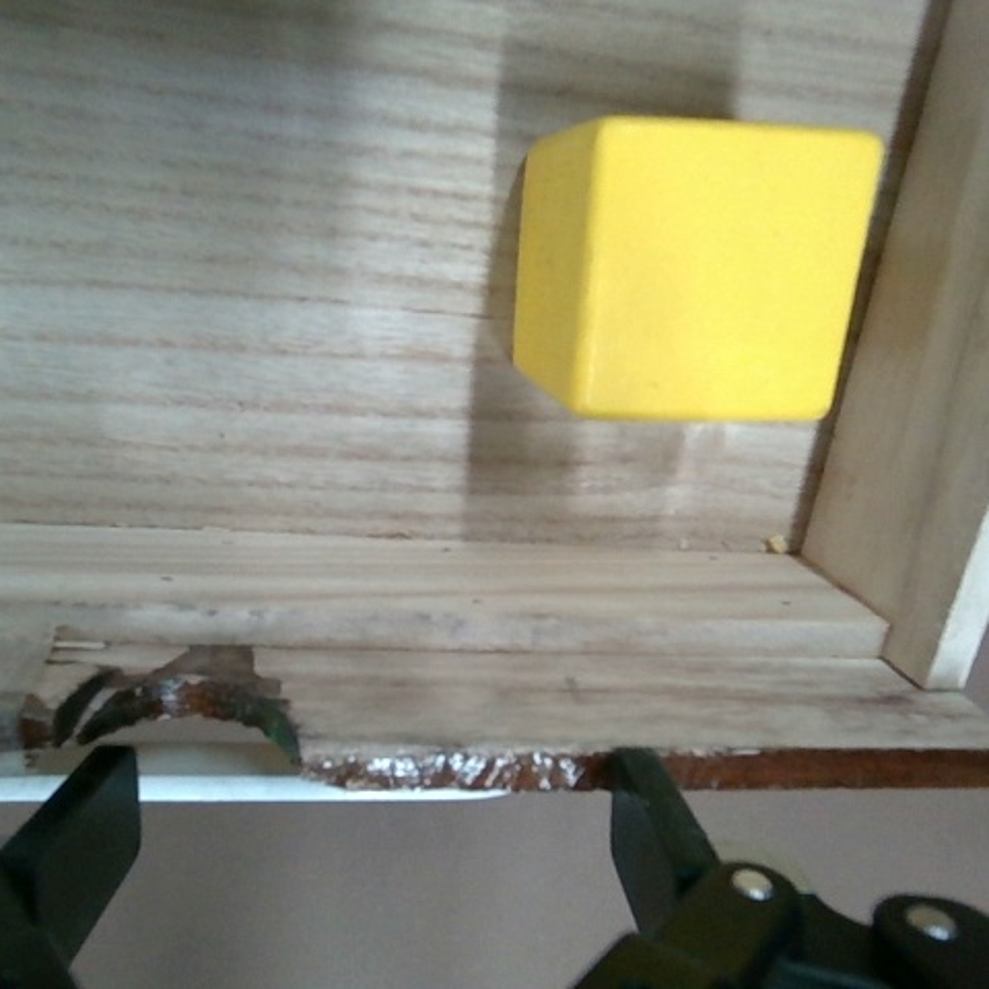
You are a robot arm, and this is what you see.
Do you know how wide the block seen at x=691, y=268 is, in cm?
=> approximately 6.4 cm
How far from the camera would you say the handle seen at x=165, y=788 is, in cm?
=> approximately 14.7 cm
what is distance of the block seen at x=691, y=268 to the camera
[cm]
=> approximately 13.3 cm
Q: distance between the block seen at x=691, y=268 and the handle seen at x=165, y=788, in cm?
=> approximately 13.1 cm
